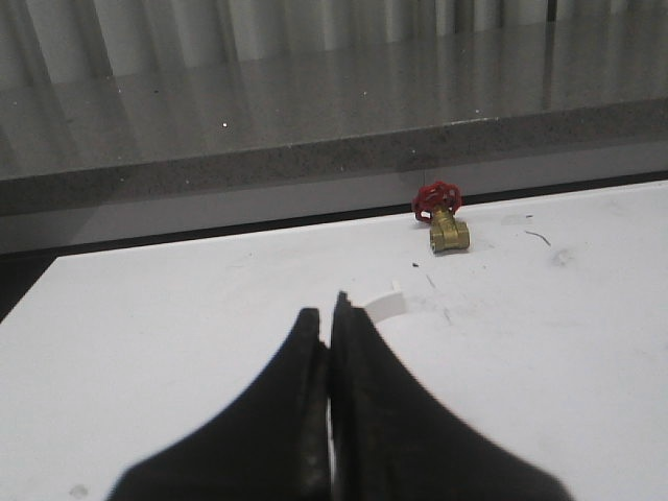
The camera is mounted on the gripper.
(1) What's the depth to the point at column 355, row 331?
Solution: ~10.5 cm
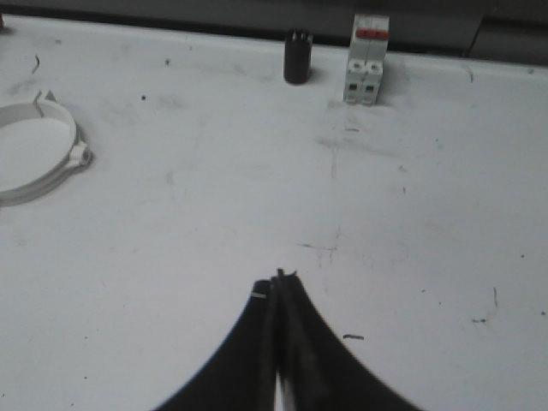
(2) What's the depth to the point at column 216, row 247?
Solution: ~36.3 cm
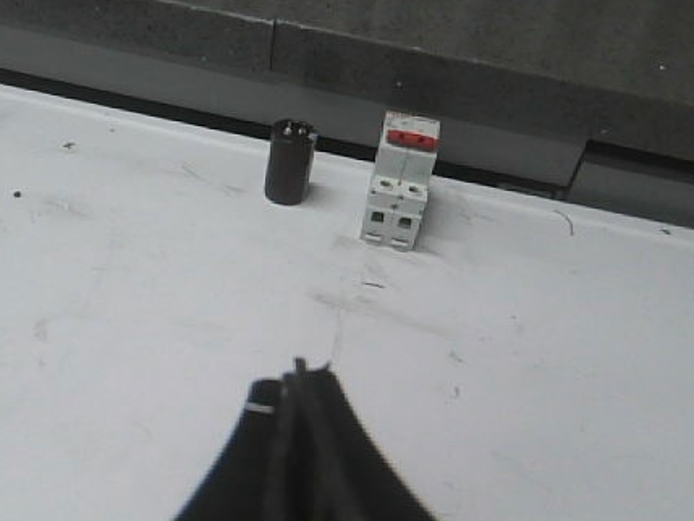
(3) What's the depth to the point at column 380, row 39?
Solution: ~53.3 cm
